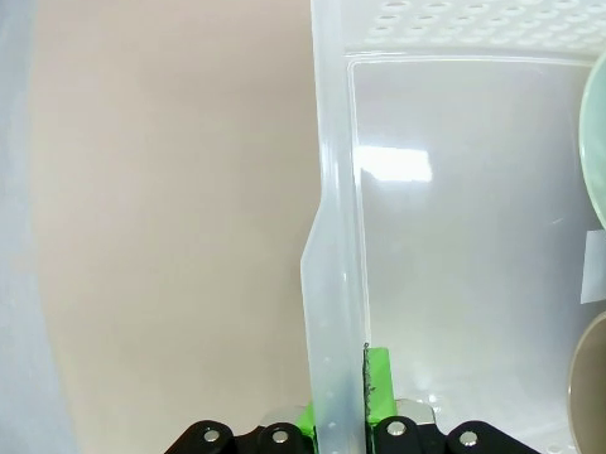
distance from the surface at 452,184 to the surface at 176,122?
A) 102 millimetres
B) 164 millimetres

B) 164 millimetres

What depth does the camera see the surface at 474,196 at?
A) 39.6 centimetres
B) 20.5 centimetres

B) 20.5 centimetres

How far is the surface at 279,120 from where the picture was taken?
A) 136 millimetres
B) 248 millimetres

B) 248 millimetres

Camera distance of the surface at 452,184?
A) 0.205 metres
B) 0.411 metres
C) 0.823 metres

A) 0.205 metres

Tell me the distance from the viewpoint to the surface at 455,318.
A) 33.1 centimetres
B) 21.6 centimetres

B) 21.6 centimetres

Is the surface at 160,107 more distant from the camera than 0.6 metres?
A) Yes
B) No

B) No

